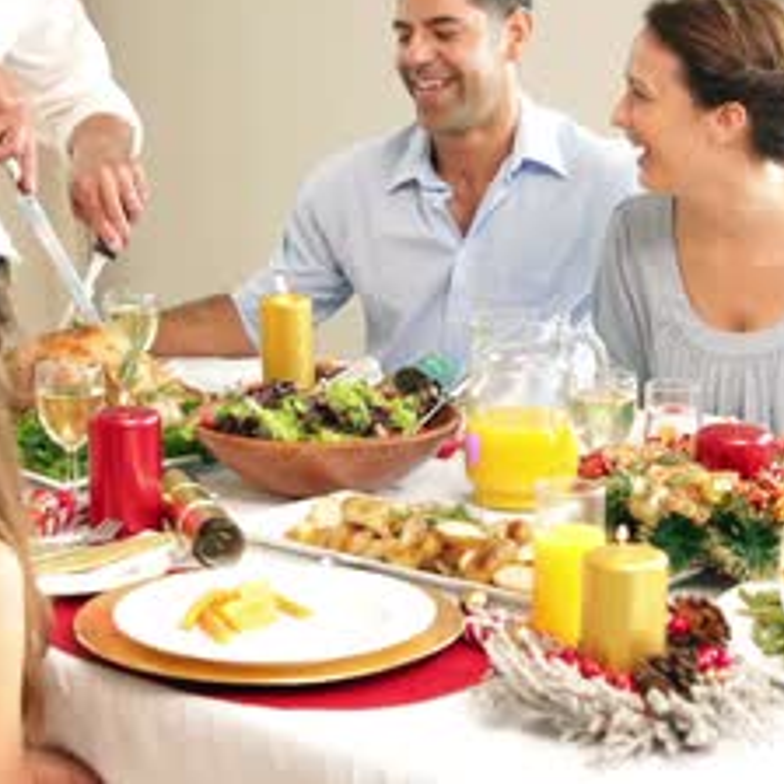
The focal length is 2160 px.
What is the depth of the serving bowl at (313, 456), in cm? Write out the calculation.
Edge pixels: (197, 435), (454, 437)
True span ≈ 27.0 cm
Apparent span = √((454 − 197)² + (437 − 435)²) = 257 px
Distance from the camera = focal length × true span ÷ apparent span = 2160 × 27.0 ÷ 257 = 226.9 cm
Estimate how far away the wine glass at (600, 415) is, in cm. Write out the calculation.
Edge pixels: (605, 367), (605, 448)
True span ≈ 8.5 cm
Apparent span = 448 − 367 = 81 px
Distance from the camera = focal length × true span ÷ apparent span = 2160 × 8.5 ÷ 81 = 226.7 cm
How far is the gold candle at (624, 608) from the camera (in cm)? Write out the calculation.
Edge pixels: (624, 542), (624, 674)
True span ≈ 10.1 cm
Apparent span = 674 − 542 = 132 px
Distance from the camera = focal length × true span ÷ apparent span = 2160 × 10.1 ÷ 132 = 165.3 cm
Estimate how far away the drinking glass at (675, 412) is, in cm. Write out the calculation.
Edge pixels: (672, 378), (672, 437)
True span ≈ 6.3 cm
Apparent span = 437 − 378 = 59 px
Distance from the camera = focal length × true span ÷ apparent span = 2160 × 6.3 ÷ 59 = 230.6 cm
